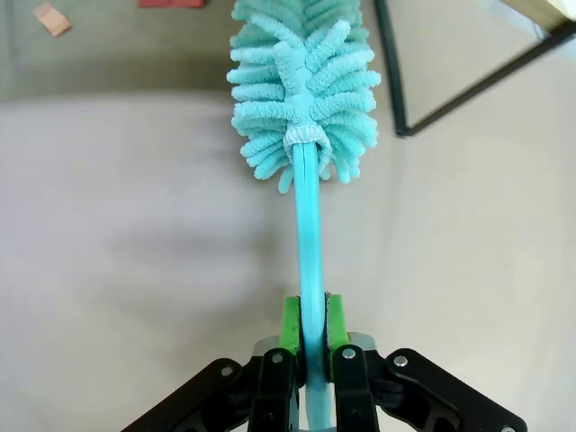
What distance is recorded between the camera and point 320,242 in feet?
0.428

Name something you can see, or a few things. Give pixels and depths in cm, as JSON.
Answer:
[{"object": "teal duster", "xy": [306, 81], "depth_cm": 13.0}]

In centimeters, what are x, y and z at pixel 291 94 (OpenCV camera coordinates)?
(0.0, -5.3, 13.0)

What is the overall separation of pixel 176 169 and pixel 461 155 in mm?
224

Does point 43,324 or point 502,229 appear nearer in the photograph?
point 43,324

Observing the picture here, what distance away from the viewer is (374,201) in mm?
224

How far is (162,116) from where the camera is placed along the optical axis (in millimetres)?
195

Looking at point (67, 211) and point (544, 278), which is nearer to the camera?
point (67, 211)

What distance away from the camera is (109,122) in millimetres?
186

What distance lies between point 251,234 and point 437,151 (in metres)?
0.162

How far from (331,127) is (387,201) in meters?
0.103

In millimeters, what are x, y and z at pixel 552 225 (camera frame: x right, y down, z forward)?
(287, 5, 277)

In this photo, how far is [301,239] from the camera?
0.129 m

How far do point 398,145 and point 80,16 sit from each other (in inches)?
10.82

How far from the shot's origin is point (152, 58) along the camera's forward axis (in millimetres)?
196

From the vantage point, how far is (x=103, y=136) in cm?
18.4

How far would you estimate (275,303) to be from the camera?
0.660 feet

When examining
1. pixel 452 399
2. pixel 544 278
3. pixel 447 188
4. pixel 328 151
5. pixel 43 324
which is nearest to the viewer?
pixel 452 399
